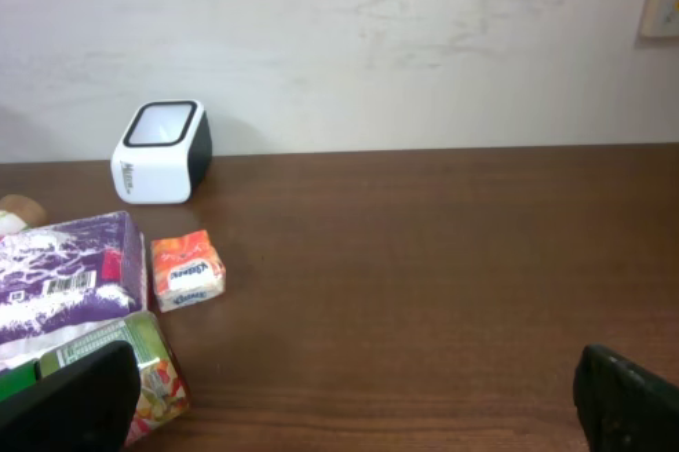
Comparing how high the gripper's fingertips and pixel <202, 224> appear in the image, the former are lower.
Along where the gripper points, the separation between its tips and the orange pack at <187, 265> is 0.243 m.
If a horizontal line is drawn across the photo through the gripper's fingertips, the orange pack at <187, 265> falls above it.
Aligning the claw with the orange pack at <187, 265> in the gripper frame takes 0.140 m to the left and 0.130 m down.
